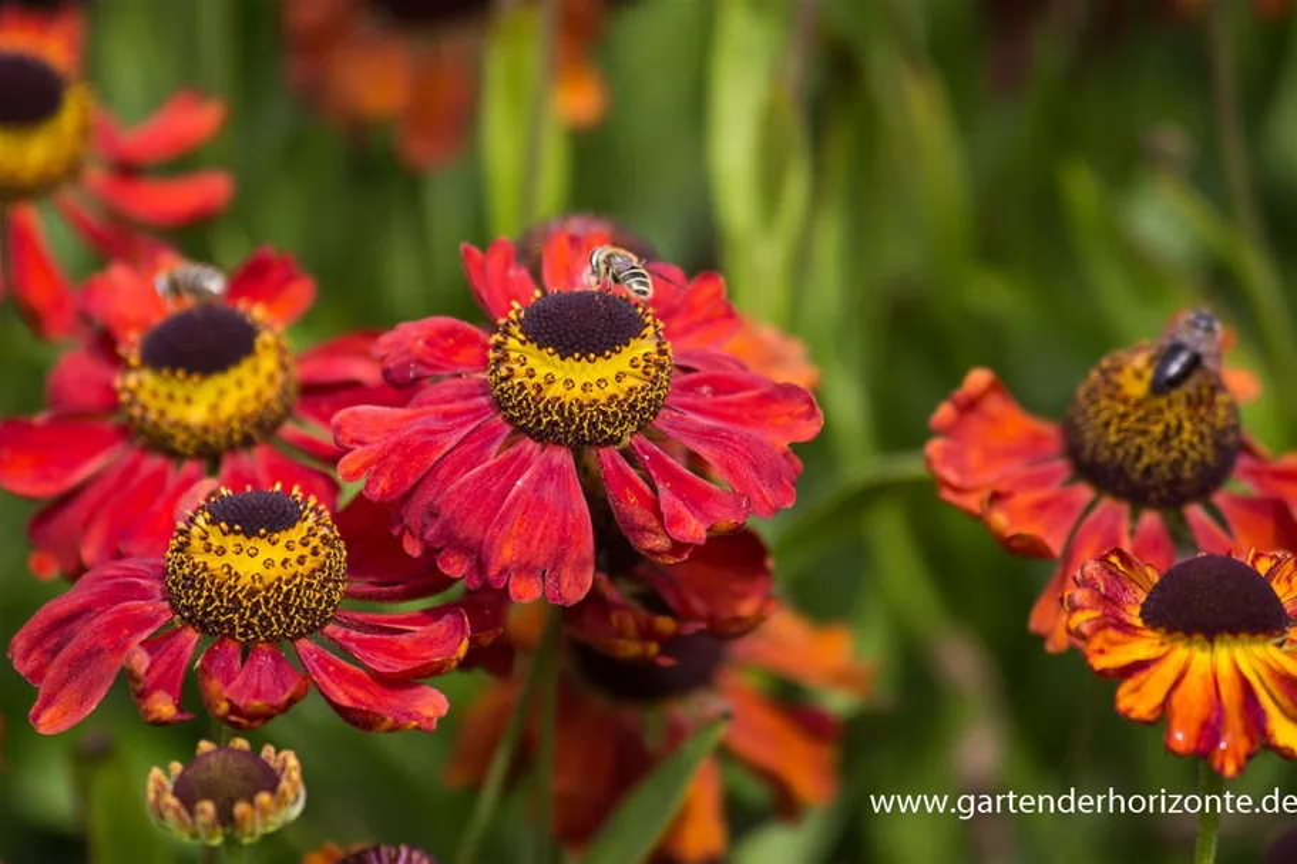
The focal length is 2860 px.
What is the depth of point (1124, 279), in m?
0.468
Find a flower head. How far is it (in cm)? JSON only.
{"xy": [573, 424], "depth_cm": 31.6}
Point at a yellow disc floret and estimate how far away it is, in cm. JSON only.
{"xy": [256, 567], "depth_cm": 30.1}
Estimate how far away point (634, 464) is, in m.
0.321
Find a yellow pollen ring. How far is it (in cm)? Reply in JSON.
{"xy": [580, 385], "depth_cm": 31.7}
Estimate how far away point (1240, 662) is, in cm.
30.2
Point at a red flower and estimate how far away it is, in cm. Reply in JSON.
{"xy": [248, 619], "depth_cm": 30.2}
